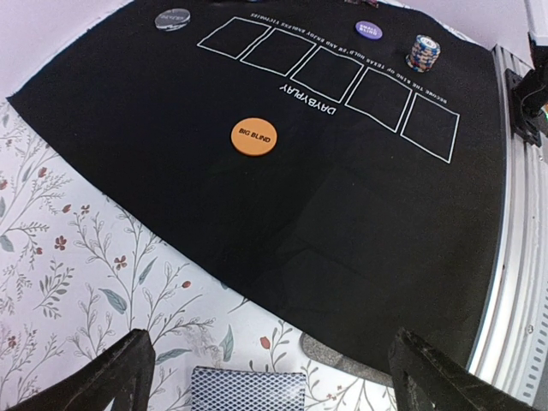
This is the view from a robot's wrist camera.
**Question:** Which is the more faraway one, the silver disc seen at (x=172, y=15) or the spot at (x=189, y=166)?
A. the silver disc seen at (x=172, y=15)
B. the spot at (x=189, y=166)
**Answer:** A

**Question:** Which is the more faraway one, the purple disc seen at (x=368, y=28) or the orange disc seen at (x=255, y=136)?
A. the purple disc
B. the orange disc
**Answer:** A

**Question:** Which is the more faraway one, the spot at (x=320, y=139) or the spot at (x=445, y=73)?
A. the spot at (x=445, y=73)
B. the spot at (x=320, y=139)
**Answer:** A

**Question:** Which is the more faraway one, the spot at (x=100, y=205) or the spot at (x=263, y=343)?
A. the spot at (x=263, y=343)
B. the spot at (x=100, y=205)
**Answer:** B

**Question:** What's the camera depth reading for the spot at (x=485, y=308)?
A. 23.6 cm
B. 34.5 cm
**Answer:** A

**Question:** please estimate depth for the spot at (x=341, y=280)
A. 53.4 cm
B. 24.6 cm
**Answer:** B

